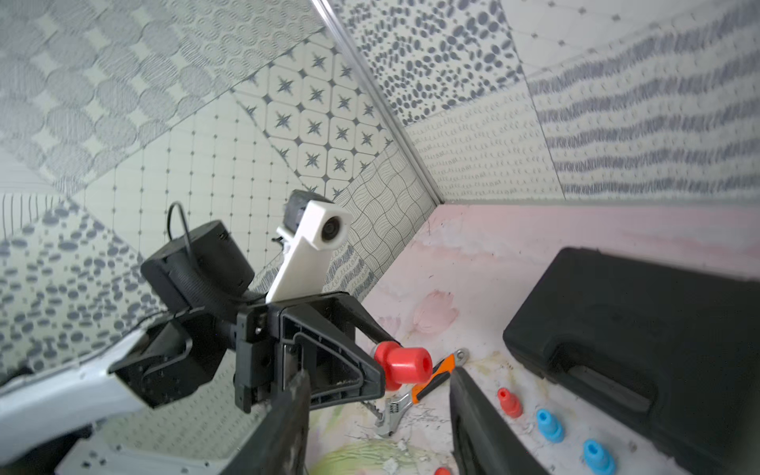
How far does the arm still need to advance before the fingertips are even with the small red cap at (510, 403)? Counting only the direction the gripper points, the small red cap at (510, 403) is ahead of the jaw tips by 0.161 m.
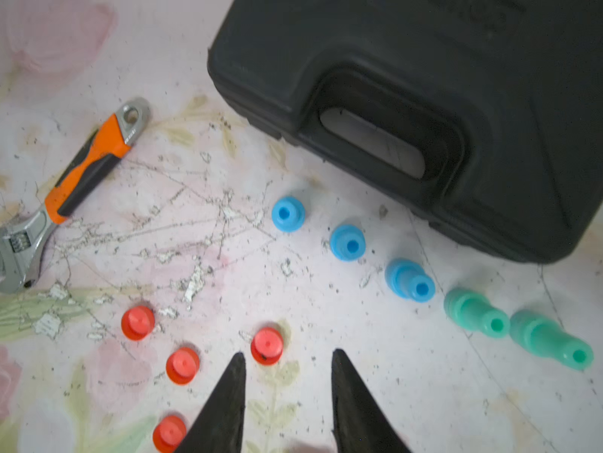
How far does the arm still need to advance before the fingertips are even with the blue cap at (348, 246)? Counting only the direction the gripper points, the blue cap at (348, 246) is ahead of the jaw tips by 0.085 m.
